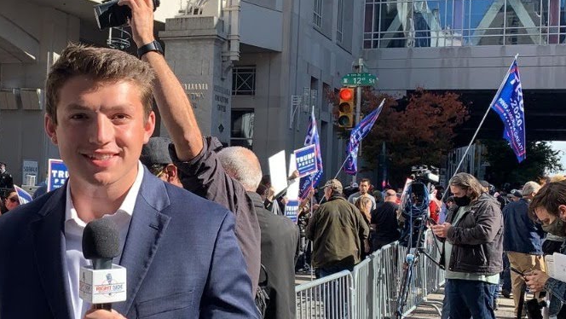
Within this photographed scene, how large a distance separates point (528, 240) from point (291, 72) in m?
20.7

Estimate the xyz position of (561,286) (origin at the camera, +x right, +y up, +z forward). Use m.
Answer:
(1.68, -0.77, 5.28)

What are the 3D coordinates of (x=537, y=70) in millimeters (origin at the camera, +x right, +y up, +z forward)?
(11279, 3983, 38764)

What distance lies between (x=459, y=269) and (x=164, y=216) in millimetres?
7119

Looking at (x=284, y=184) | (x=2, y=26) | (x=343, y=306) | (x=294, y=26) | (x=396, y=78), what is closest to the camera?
(x=343, y=306)

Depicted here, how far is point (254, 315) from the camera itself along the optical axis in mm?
2037

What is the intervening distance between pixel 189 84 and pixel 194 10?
4569 millimetres

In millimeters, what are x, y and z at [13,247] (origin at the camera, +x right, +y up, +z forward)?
(-652, -214, 1957)

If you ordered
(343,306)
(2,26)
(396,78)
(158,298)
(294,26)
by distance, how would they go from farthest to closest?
(396,78) → (294,26) → (2,26) → (343,306) → (158,298)

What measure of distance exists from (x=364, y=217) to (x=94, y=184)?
431 inches

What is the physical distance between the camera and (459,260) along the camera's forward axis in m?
8.65

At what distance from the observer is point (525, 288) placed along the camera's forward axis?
9051 millimetres

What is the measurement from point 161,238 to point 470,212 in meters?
7.44

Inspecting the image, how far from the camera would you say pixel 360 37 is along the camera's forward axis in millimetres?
41656

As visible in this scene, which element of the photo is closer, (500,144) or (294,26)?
(294,26)

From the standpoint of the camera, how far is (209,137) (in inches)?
153

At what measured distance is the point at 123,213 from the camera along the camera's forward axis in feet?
6.45

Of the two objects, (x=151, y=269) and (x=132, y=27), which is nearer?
(x=151, y=269)

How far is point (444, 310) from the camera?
10898mm

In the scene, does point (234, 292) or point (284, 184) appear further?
point (284, 184)

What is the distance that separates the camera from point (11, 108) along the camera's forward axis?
25314 mm

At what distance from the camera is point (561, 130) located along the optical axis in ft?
183

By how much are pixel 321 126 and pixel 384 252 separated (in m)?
26.8
